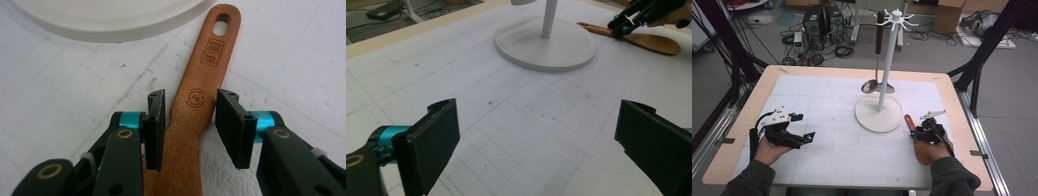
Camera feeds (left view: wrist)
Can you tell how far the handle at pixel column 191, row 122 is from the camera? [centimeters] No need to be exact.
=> around 10 centimeters
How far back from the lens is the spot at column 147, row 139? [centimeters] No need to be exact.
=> around 7 centimeters
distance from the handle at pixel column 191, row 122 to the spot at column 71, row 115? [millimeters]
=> around 75 millimeters
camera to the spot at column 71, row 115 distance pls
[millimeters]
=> around 111 millimeters
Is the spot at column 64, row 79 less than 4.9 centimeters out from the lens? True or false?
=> false
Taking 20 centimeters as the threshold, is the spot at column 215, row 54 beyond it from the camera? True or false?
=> false
